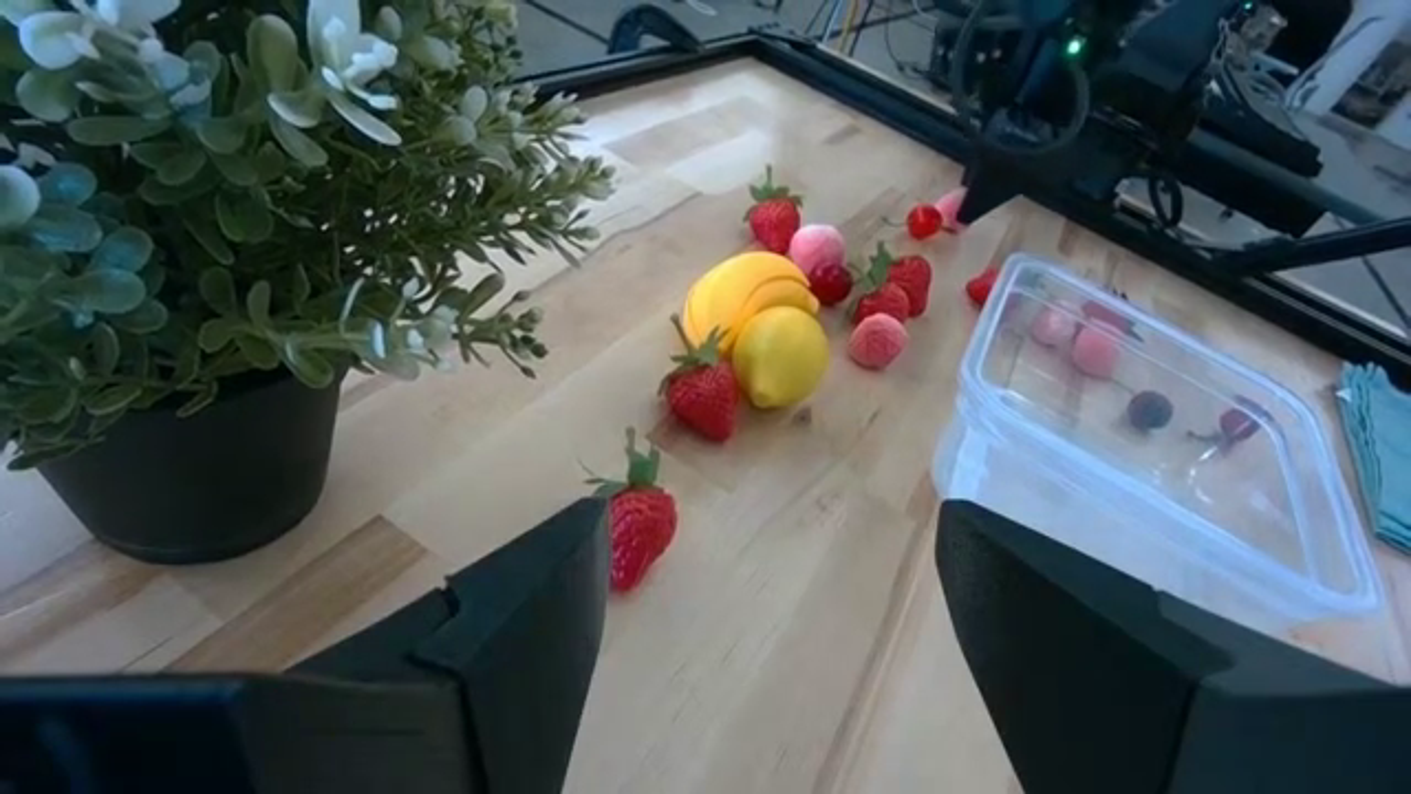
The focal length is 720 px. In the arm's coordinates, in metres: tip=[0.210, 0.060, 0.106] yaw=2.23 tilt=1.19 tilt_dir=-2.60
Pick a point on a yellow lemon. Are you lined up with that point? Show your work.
Yellow lemon: at (781, 345)
Going straight down, the gripper lands at: (630, 787)
Error right in the image ≈ 0.048 m
Error up in the image ≈ 0.181 m
Image right, in the arm's axes = (cos(yaw), sin(yaw)) = (cos(2.23), sin(2.23)) = (-0.612, 0.790)
Image up, in the arm's axes = (-sin(yaw), cos(yaw)) = (-0.790, -0.612)
Move = error right × image right + error up × image up = 0.048 × (-0.612, 0.790) + 0.181 × (-0.790, -0.612) = (-0.172, -0.073) m
New position = tip + move = (0.210, 0.060) + (-0.172, -0.073) = (0.038, -0.013) m
Length of the move = √((-0.172)² + (-0.073)²) = 0.187 m
Lined up (within 0.02 m)? 0.187 ≥ 0.02, so no
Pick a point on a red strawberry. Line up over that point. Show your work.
Red strawberry: at (830, 279)
Going straight down, the gripper lands at: (630, 787)
Error right in the image ≈ 0.092 m
Error up in the image ≈ 0.284 m
Image right, in the arm's axes = (cos(yaw), sin(yaw)) = (cos(2.23), sin(2.23)) = (-0.612, 0.790)
Image up, in the arm's axes = (-sin(yaw), cos(yaw)) = (-0.790, -0.612)
Move = error right × image right + error up × image up = 0.092 × (-0.612, 0.790) + 0.284 × (-0.790, -0.612) = (-0.281, -0.101) m
New position = tip + move = (0.210, 0.060) + (-0.281, -0.101) = (-0.071, -0.041) m
Length of the move = √((-0.281)² + (-0.101)²) = 0.299 m
Lined up before the move (within 0.02 m)? 0.299 ≥ 0.02, so no
